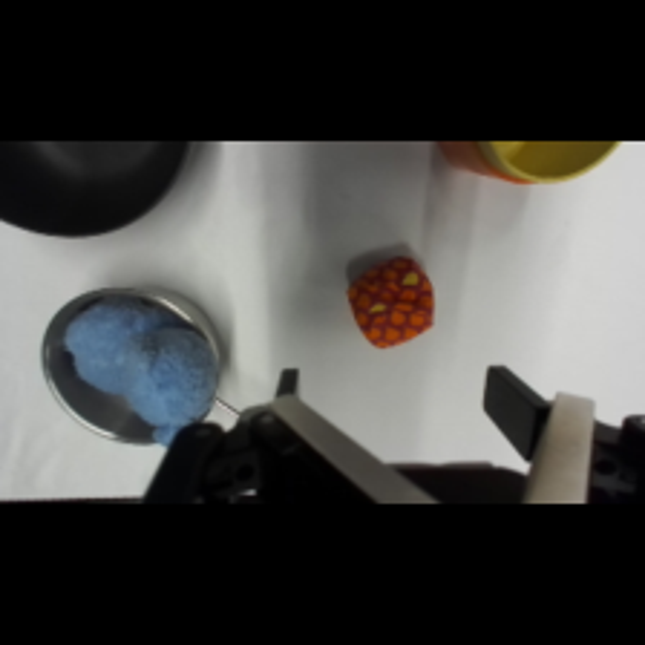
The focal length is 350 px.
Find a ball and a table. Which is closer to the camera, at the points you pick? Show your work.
Ball: pixel (390, 300), depth ≈ 24.6 cm
Table: pixel (303, 260), depth ≈ 28.9 cm
Comparison: 24.6 < 28.9
Closer: ball
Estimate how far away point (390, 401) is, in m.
0.335
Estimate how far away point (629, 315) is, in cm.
31.4
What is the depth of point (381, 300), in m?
0.246
